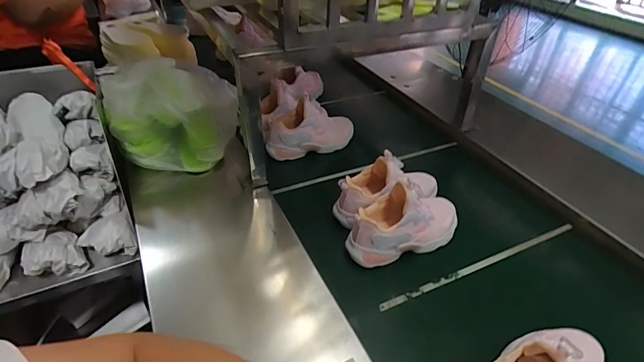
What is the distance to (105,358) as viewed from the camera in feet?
1.028

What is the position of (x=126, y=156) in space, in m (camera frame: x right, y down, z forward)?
(-0.380, -0.047, 0.745)

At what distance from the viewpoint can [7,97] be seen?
2.439 ft

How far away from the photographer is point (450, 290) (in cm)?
60.3

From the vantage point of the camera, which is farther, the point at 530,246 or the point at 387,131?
the point at 387,131

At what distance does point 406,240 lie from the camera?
2.037 ft

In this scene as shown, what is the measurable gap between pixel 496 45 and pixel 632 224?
1.397 meters

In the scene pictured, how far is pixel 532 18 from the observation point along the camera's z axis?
1.458m

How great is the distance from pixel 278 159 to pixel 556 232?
57.1cm

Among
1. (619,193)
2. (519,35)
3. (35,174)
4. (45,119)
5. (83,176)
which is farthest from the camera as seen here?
(619,193)

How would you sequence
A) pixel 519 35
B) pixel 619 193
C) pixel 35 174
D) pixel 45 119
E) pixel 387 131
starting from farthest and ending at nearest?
pixel 619 193
pixel 519 35
pixel 387 131
pixel 45 119
pixel 35 174

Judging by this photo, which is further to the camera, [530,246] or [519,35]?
[519,35]

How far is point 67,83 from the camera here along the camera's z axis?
79.5 centimetres

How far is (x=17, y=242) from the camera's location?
23.31 inches

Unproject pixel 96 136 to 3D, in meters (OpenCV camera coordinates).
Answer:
(-0.417, -0.082, 0.709)

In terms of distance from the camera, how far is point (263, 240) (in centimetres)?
88.3

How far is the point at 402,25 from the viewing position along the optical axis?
70.7 centimetres

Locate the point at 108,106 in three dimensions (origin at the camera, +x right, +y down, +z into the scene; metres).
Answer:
(-0.391, -0.136, 0.701)

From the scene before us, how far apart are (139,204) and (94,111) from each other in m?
0.202

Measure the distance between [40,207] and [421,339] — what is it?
601 mm

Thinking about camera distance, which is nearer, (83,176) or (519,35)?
(83,176)

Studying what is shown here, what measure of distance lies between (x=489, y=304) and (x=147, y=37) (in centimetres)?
106.5

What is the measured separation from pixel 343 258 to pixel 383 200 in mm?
192
